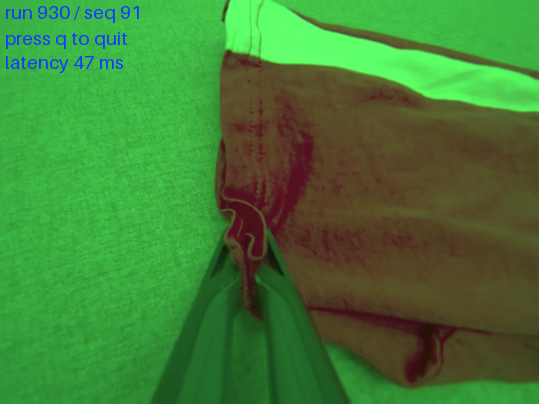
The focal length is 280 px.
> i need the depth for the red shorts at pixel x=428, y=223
9.9 centimetres.
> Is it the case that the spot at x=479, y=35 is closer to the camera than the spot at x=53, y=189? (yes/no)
No.
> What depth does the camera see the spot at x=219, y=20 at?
17.6 centimetres.
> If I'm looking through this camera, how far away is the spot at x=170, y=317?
8.4 centimetres.
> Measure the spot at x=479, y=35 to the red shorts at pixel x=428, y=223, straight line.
20.1 centimetres.
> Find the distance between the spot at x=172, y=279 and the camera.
8.9 centimetres.
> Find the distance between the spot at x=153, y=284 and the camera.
8.8 centimetres.
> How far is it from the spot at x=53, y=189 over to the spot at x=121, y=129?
3.6 centimetres.
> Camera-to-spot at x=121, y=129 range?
11.7 centimetres.
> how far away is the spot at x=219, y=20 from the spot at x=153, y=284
16.8 centimetres.
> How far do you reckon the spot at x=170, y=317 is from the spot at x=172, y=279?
1.2 centimetres.
